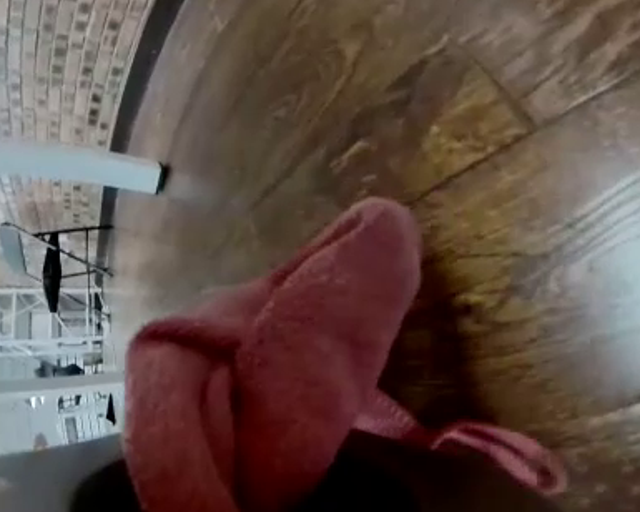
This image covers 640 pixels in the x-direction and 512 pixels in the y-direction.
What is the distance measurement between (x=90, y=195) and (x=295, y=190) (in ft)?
5.483

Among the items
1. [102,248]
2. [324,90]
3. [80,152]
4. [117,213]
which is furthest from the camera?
[102,248]

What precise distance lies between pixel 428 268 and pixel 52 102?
4.557 feet

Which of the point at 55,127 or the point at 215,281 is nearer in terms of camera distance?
the point at 215,281

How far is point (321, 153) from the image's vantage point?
15.6 cm

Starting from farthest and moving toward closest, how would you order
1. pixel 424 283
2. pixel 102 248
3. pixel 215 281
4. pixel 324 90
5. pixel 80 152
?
pixel 102 248 → pixel 80 152 → pixel 215 281 → pixel 324 90 → pixel 424 283

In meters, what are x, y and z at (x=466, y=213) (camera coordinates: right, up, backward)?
(0.059, 0.018, -0.100)

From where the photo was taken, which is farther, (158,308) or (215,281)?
(158,308)

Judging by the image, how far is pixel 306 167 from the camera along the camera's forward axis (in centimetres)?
16.3

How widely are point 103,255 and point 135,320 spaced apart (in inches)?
68.80

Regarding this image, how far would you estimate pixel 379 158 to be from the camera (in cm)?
12.9

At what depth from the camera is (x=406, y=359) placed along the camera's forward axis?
0.350ft

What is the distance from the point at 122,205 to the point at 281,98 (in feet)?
3.804

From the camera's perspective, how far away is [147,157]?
578mm

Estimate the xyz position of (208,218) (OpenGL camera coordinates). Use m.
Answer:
(-0.118, 0.044, -0.255)

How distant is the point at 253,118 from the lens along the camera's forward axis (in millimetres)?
213

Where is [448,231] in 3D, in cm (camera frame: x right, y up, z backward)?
(5.2, 1.0, -10.4)

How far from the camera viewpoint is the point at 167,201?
1.239ft

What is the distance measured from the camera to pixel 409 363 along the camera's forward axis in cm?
10.5

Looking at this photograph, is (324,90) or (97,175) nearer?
(324,90)

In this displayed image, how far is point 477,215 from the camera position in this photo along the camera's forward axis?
97 mm

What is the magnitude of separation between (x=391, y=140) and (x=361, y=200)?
33 mm

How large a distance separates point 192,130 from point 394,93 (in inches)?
12.51
